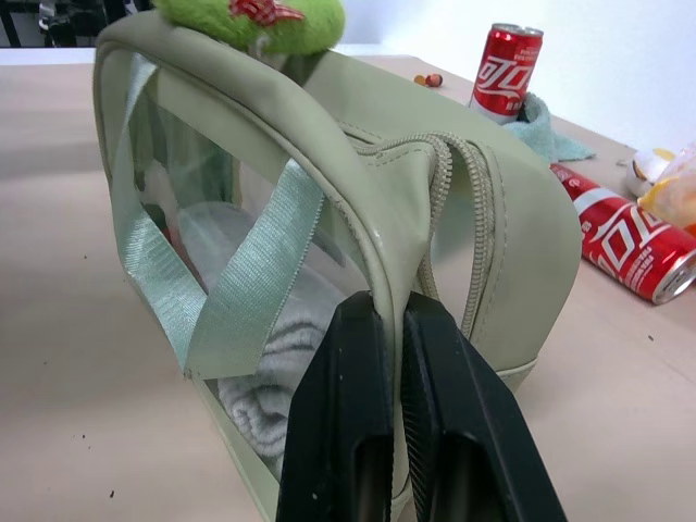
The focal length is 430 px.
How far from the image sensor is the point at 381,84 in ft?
0.485

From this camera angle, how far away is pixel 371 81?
15.0 centimetres

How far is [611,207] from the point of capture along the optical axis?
13.23 inches

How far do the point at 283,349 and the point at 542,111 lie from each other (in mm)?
420

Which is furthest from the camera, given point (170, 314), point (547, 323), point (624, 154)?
point (624, 154)

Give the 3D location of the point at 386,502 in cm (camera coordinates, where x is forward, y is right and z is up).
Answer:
(6.2, 0.6, -3.6)

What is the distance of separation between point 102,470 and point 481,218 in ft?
0.643

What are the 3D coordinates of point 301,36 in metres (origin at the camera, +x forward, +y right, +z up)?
(0.166, -0.016, 0.087)

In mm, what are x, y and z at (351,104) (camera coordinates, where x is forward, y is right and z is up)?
(144, 3, 52)

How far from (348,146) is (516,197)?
1.79 inches

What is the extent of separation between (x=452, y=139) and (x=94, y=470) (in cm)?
20.5

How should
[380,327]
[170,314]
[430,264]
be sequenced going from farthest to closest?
1. [170,314]
2. [430,264]
3. [380,327]

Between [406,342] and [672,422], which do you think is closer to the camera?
[406,342]

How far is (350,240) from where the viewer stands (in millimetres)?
95

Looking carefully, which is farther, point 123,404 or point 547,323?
point 123,404

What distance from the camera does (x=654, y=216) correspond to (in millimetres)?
320

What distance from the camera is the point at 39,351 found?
0.236 m

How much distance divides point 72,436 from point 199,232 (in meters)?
0.115

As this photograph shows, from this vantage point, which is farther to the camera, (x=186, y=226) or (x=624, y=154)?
(x=624, y=154)

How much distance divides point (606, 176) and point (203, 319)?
55.1 cm

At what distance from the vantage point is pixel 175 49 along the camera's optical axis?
5.84 inches

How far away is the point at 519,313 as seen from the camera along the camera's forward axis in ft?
0.412

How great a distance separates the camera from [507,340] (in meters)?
0.129
